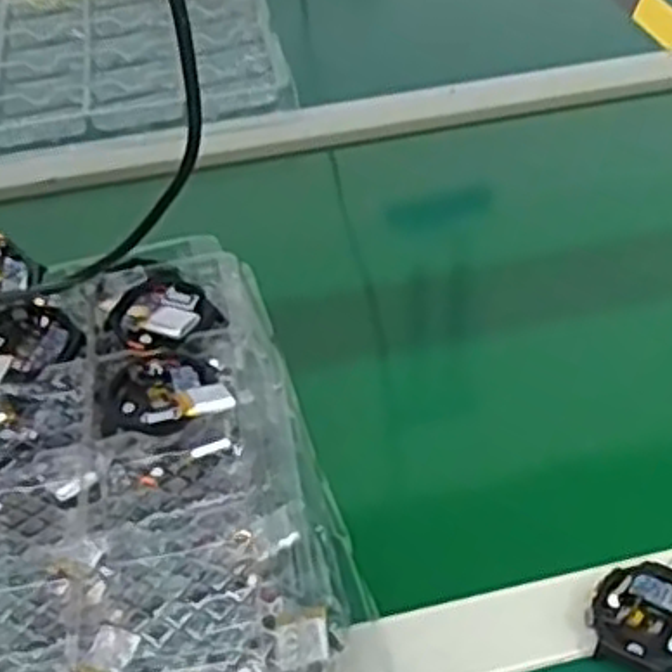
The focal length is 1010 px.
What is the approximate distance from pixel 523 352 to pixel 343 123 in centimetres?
26.0

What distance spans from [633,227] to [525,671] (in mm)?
576

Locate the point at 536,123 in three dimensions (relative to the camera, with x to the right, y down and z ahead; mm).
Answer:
(161, -167, 827)

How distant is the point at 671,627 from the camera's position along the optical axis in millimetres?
398

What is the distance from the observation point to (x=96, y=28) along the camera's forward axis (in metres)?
0.884

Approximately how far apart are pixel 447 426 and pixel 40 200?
14.80 inches

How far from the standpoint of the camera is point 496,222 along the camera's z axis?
0.844 metres

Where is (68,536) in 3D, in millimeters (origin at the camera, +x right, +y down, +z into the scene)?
(-113, 85, 423)

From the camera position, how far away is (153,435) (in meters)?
0.452

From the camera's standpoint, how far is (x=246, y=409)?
1.482ft

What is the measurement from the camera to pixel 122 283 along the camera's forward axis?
21.20 inches

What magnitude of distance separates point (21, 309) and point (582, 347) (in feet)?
1.794

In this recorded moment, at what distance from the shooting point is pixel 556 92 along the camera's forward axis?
0.820 meters

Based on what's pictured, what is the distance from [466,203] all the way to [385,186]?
75 millimetres

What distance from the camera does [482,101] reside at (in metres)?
0.804

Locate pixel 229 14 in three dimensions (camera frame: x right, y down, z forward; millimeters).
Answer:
(-88, -266, 888)

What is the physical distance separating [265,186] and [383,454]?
24.3 cm

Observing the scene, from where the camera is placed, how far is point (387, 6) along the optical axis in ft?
3.250

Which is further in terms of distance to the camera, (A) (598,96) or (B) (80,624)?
(A) (598,96)
